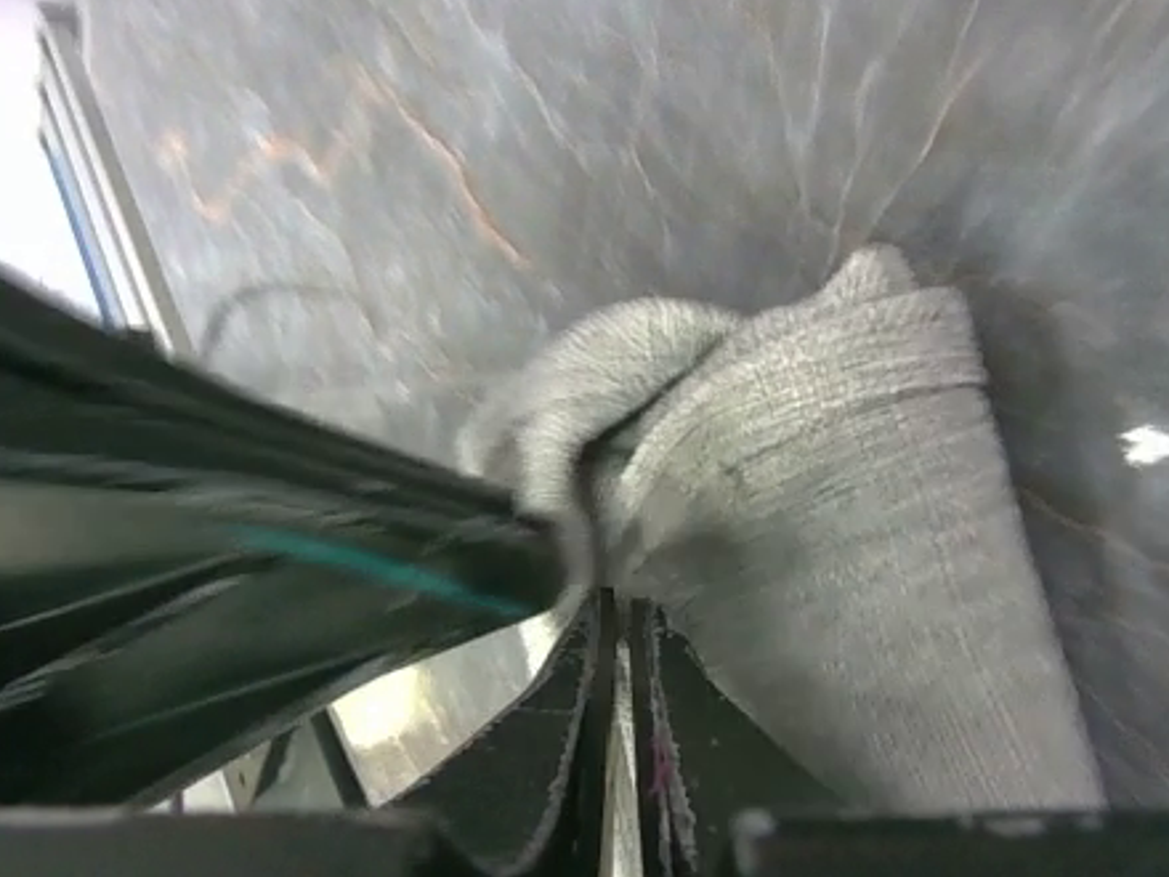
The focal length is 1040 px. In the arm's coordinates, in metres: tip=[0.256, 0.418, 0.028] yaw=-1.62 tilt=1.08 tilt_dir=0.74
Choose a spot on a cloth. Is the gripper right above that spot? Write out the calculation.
Cloth: at (787, 477)
Where the gripper would land: (731, 599)
Gap right in the image ≈ 0.030 m
Gap up in the image ≈ 0.025 m
Image right, in the arm's axes = (cos(yaw), sin(yaw)) = (cos(-1.62), sin(-1.62)) = (-0.049, -0.999)
Image up, in the arm's axes = (-sin(yaw), cos(yaw)) = (0.999, -0.049)
Move = gap right · image right + gap up · image up = 0.030 · (-0.049, -0.999) + 0.025 · (0.999, -0.049) = (0.024, -0.031) m
Goal = tip + move = (0.256, 0.418) + (0.024, -0.031) = (0.280, 0.387) m
Length of the move = √(0.024² + (-0.031)²) = 0.039 m
Lined up (within 0.02 m)? 0.039 ≥ 0.02, so no
